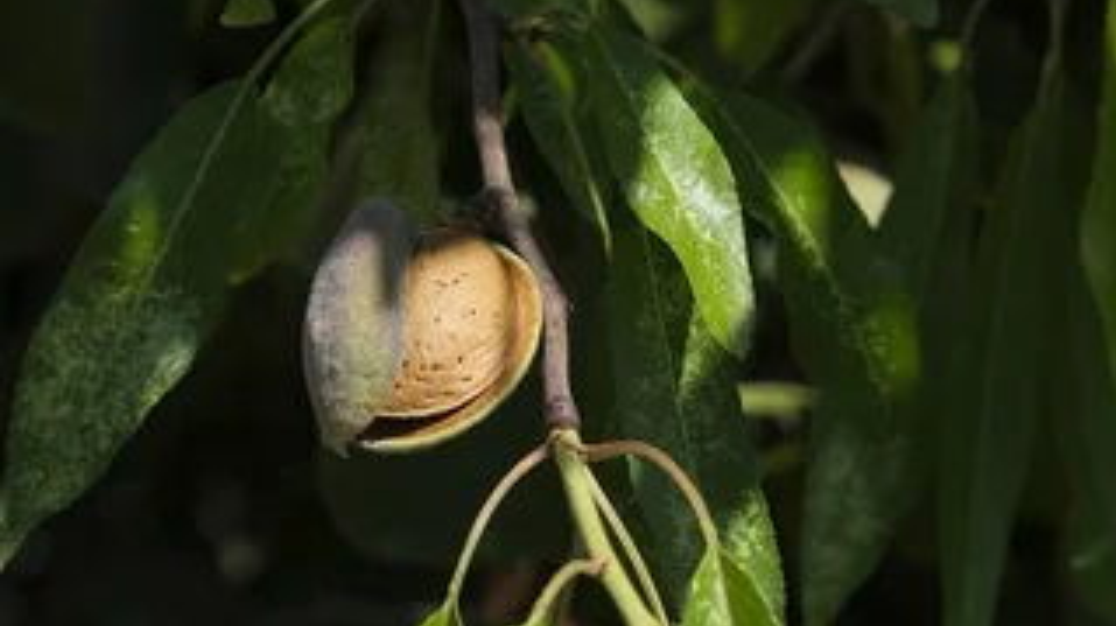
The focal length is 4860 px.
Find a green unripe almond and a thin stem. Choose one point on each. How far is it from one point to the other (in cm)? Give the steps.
Green unripe almond: at (414, 330), depth ≈ 62.8 cm
Thin stem: at (631, 606), depth ≈ 57.4 cm
Offset in the image plane ≈ 4.7 cm
Depth offset = 62.8 - 57.4 = 5.4 cm
Distance = √(offset in the image plane² + depth offset²) = √(4.7² + 5.4²) = 7.2 cm
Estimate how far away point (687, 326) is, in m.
0.647
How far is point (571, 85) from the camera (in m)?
0.644
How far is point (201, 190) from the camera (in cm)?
66.1
